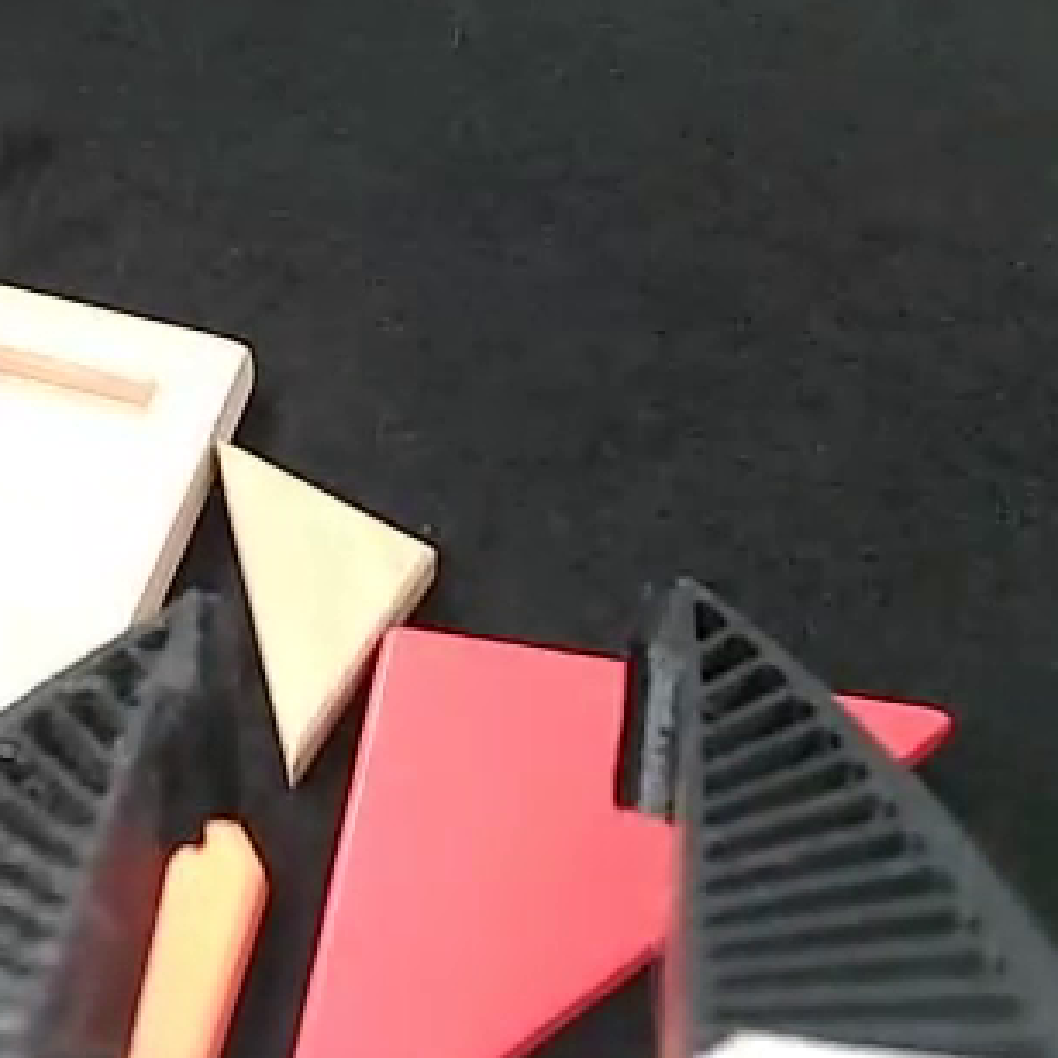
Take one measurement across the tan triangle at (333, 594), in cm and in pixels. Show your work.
Physical size ≈ 2.2 cm
Edges: (254, 612), (432, 572)
Size in the image = √((432 - 254)² + (612 - 572)²) = 182 px
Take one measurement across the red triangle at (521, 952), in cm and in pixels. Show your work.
Physical size ≈ 3.3 cm
Edges: (327, 910), (630, 976)
Size in the image = √((630 - 327)² + (976 - 910)²) = 310 px
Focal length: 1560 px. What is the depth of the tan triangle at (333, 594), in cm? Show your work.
Distance from the camera = focal length · physical size / size in the image = 1560 · 2.2 / 182 = 18.9 cm
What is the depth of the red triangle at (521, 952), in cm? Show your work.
Distance from the camera = focal length · physical size / size in the image = 1560 · 3.3 / 310 = 16.6 cm
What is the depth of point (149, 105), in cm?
24.4
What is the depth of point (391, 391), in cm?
21.3
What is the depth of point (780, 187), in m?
0.229
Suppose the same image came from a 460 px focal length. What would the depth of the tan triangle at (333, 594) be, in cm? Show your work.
Distance from the camera = focal length · physical size / size in the image = 460 · 2.2 / 182 = 5.6 cm
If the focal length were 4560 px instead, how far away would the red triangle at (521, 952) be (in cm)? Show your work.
Distance from the camera = focal length · physical size / size in the image = 4560 · 3.3 / 310 = 48.5 cm
